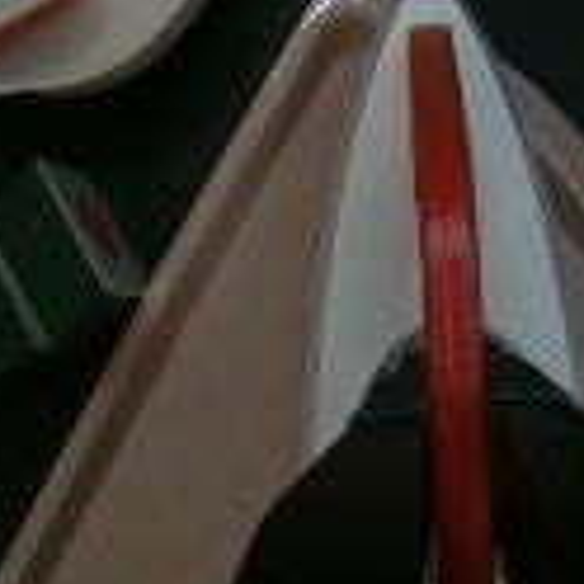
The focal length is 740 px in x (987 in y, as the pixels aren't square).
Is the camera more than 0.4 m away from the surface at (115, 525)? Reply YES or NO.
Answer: NO
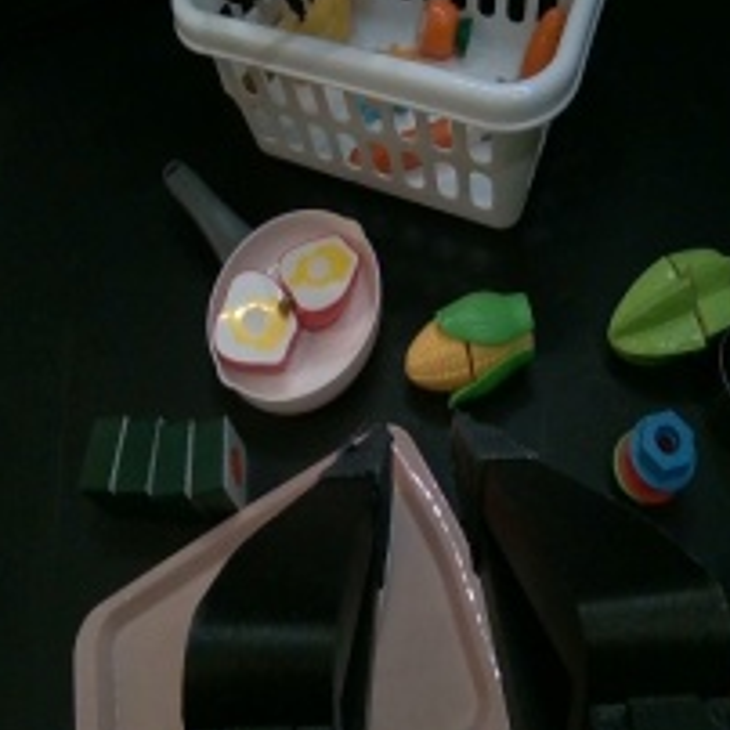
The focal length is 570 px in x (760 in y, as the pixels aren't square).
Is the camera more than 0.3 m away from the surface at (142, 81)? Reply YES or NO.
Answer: YES
